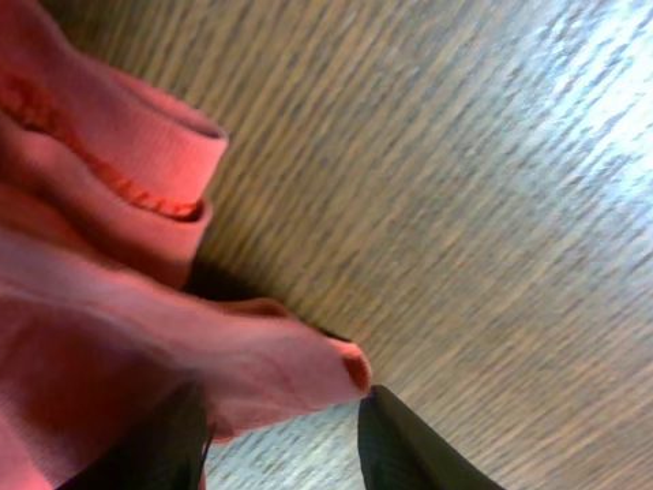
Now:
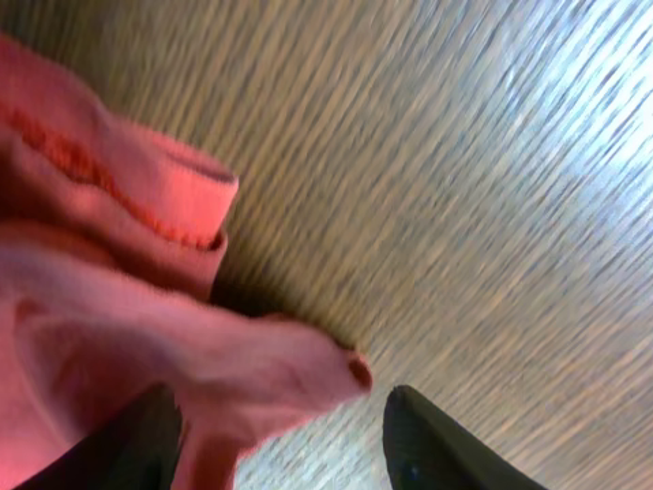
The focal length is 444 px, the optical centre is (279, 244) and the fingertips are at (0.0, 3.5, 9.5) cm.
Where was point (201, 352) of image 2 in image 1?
[174, 341]
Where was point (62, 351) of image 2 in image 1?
[7, 331]
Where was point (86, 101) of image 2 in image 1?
[39, 29]
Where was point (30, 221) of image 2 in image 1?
out of view
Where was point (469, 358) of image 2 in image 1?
[480, 357]
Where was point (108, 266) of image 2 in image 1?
[64, 235]
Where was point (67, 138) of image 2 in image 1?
[16, 74]
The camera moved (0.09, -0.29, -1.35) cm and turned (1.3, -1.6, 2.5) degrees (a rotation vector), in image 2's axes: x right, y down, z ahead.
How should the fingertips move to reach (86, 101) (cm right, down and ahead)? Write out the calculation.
In image 1: (39, 29)
Lens distortion: small
Corrected for the turn = (39, 29) rotated by (-1.3, 1.6, -2.5) degrees = (48, 54)
Parallax in y = 54 - 101 = -47 px
Pixels from centre = 54 - 244 = -190 px
Depth = (focal length · move down - pixels from centre · move ahead) / parallax = (444 · (-0.29) - (-190) · (-1.35)) / (-47) = (-128.76 - 256.5) / (-47) = -385.26 / (-47) = 8.2 cm
Right of the camera = (x - centre x) · depth / focal length = (86 - 279) · 8.2 / 444 = -3.6 cm
Down from the camera = (y - centre y) · depth / focal length = (101 - 244) · 8.2 / 444 = -2.6 cm
From the fingertips = (right, down, depth) - fingertips = (-3.6, -2.6, 8.2) - (0.0, 3.5, 9.5) = (-3.6, -6.1, -1.3) cm
If I closed now, would that point be between the fingertips? no
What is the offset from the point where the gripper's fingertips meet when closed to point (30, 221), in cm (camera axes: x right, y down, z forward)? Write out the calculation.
In image 1: out of view, so can't triangulate
Estimated depth ≈ 8.6 cm
Right of the camera = (x - centre x) · depth / focal length = (30 - 279) · 8.6 / 444 = -4.8 cm
Down from the camera = (y - centre y) · depth / focal length = (221 - 244) · 8.6 / 444 = -0.4 cm
From the fingertips = (right, down, depth) - fingertips = (-4.8, -0.4, 8.6) - (0.0, 3.5, 9.5) = (-4.8, -3.9, -0.9) cm
If I closed now, would that point be between the fingertips? no
